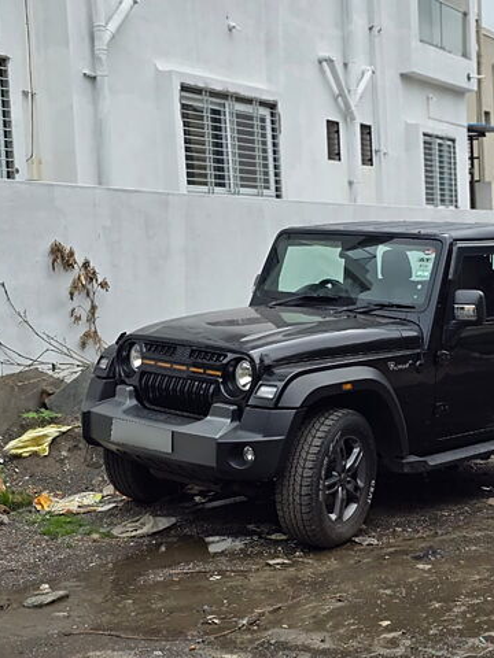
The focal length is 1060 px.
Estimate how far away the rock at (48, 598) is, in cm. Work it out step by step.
Endpoints: (22, 603), (69, 595)
Real span ≈ 23.2 cm
Apparent span = √((69 − 22)² + (603 − 595)²) = 48 px
Distance from the camera = focal length × real span / apparent span = 1060 × 23.2 / 48 = 512.3 cm
